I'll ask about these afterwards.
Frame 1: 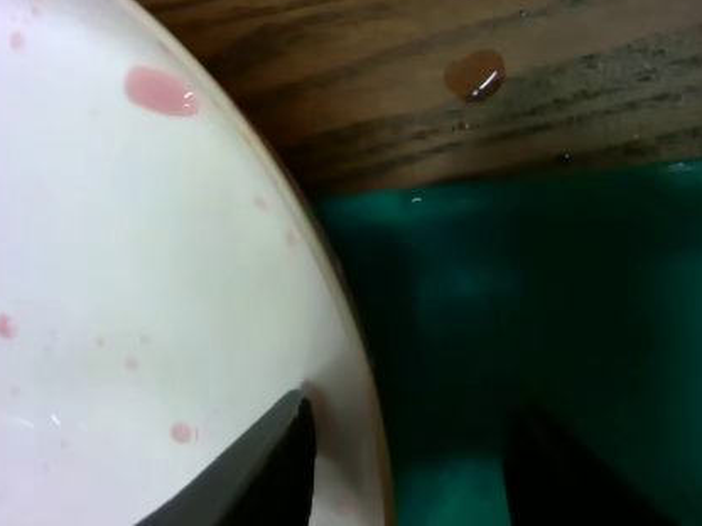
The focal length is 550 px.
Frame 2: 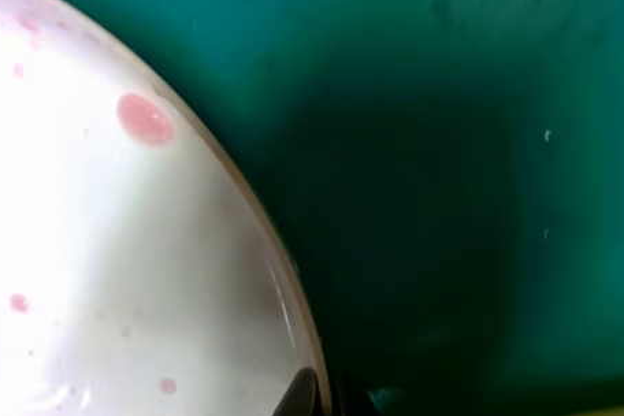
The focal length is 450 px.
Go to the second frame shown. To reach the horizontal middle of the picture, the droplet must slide right.
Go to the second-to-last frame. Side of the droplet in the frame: right.
